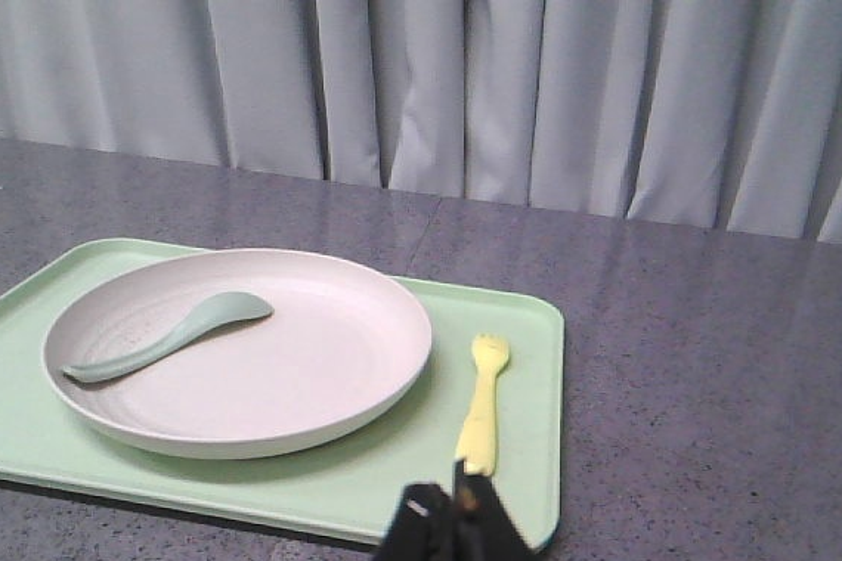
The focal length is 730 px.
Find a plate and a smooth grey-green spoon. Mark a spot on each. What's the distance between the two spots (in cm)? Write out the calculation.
Plate: at (294, 380), depth ≈ 44.9 cm
Smooth grey-green spoon: at (225, 309), depth ≈ 48.7 cm
Difference in the image plane ≈ 7.0 cm
Depth difference = 48.7 - 44.9 = 3.8 cm
Distance = sqrt(difference in the image plane^2 + depth difference^2) = sqrt(7.0^2 + 3.8^2) = 8.0 cm
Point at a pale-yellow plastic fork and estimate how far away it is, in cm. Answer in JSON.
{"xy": [491, 350], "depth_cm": 48.9}
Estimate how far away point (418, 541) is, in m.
0.092
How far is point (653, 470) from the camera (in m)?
0.408
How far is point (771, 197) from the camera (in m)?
0.745
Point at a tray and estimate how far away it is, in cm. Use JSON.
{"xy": [337, 490], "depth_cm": 37.1}
